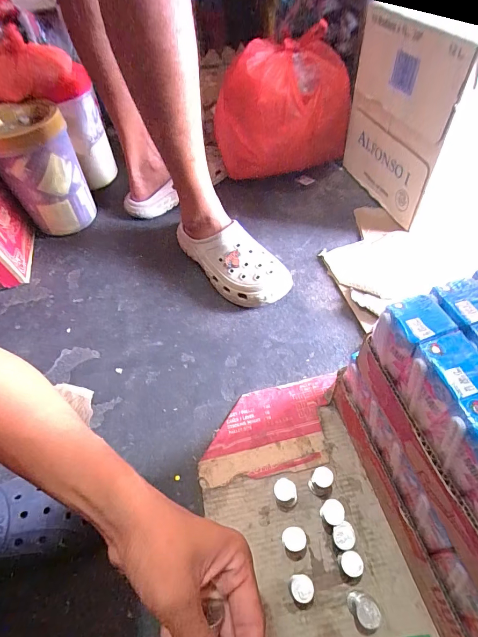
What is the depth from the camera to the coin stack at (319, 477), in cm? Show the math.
Opposite edges: (321, 466), (321, 492)
Real size parallel to the image plane ≈ 3.3 cm
Size in the image = 492 - 466 = 26 px
Focal length ≈ 340 px
Depth = focal length · real size / size in the image = 340 · 3.3 / 26 = 43.2 cm
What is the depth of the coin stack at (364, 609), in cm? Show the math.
Opposite edges: (351, 591), (375, 631)
Real size parallel to the image plane ≈ 4.7 cm
Size in the image = √((375 - 351)² + (631 - 591)²) = 47 px
Depth = focal length · real size / size in the image = 340 · 4.7 / 47 = 34.0 cm
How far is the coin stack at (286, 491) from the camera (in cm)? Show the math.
Opposite edges: (285, 477), (285, 508)
Real size parallel to the image plane ≈ 3.8 cm
Size in the image = 508 - 477 = 31 px
Depth = focal length · real size / size in the image = 340 · 3.8 / 31 = 41.7 cm
